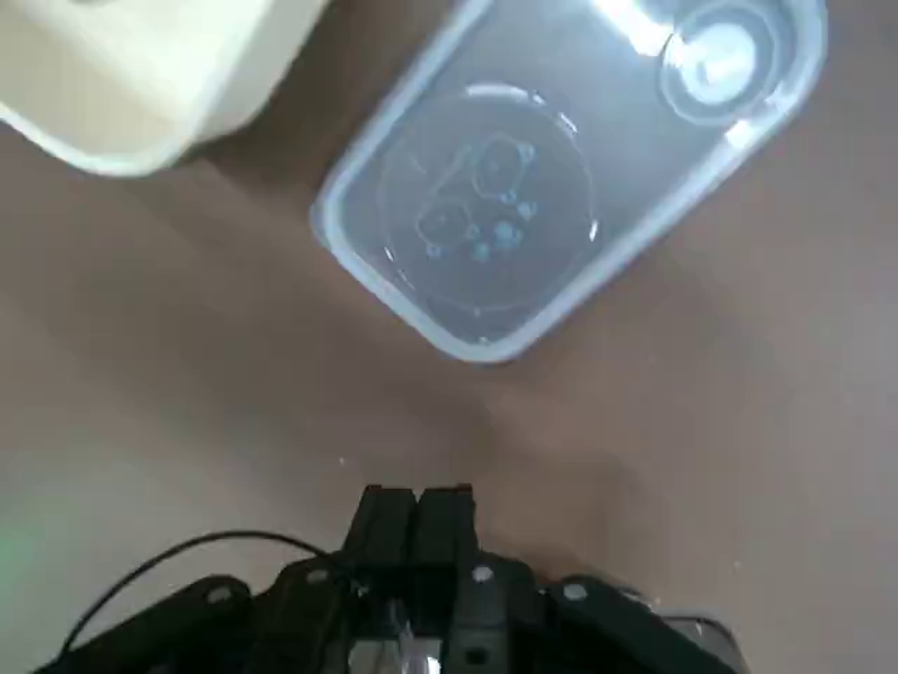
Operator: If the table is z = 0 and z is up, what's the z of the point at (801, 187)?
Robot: around 0 millimetres
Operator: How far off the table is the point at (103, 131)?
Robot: around 86 millimetres
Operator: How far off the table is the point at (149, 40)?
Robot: around 47 millimetres
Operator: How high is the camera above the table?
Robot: around 230 millimetres
